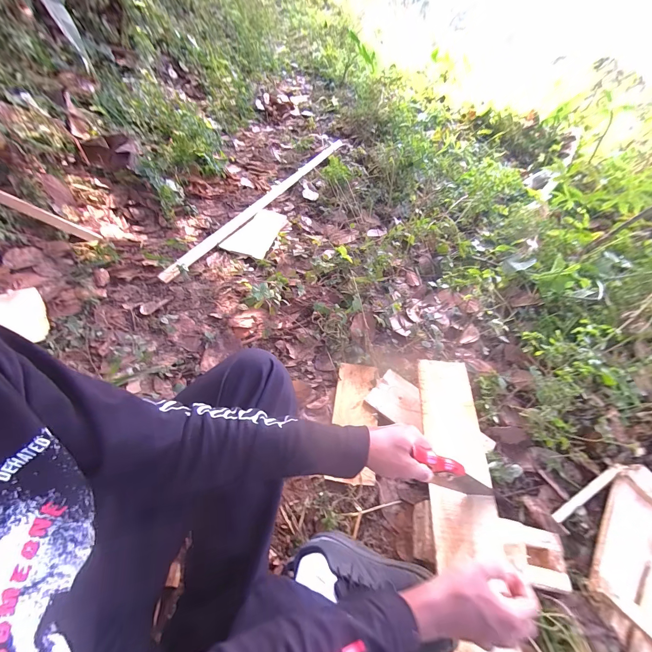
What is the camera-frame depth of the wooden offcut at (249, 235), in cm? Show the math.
Edges: (237, 253), (284, 215)
Real size across the view ≈ 24.4 cm
Size in the image = sqrt((284 - 237)^2 + (253 - 215)^2) = 60 px
Focal length ≈ 320 px
Distance from the camera = focal length * real size / size in the image = 320 * 24.4 / 60 = 130.1 cm
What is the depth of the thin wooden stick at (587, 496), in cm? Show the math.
Edges: (554, 521), (621, 465)
Real size across the view ≈ 18.9 cm
Size in the image = sqrt((621 - 554)^2 + (521 - 465)^2) = 87 px
Distance from the camera = focal length * real size / size in the image = 320 * 18.9 / 87 = 69.5 cm
